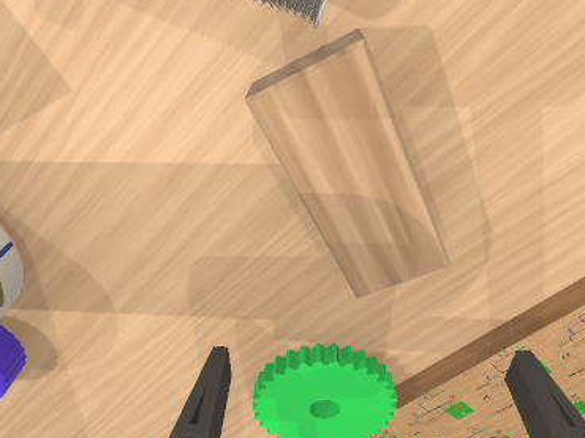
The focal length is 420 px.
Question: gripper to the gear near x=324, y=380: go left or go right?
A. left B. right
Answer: A. left

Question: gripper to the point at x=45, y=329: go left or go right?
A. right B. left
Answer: B. left

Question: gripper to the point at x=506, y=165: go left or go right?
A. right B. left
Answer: A. right

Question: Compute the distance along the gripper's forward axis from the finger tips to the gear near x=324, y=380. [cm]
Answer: 0.8 cm

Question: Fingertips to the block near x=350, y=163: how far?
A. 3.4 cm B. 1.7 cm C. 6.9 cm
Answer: C. 6.9 cm

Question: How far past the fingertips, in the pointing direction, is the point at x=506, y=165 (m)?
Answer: 0.018 m

